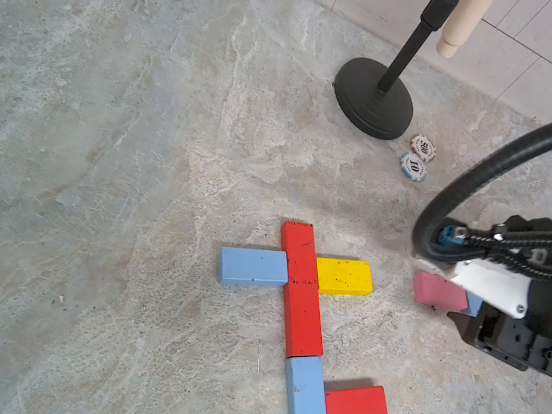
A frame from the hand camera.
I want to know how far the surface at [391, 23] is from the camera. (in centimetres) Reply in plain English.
The depth is 57.2 cm.
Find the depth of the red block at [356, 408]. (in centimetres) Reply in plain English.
Roughly 27.8 cm.
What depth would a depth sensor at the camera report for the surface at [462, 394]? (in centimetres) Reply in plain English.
Looks like 33.0 cm.
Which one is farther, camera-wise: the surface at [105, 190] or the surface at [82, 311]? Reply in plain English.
the surface at [105, 190]
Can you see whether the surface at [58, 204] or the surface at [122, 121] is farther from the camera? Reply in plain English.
That would be the surface at [122, 121].
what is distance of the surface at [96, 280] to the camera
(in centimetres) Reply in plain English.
Roughly 27.8 cm from the viewpoint.
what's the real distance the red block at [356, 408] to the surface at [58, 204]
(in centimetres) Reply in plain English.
roughly 29.3 cm
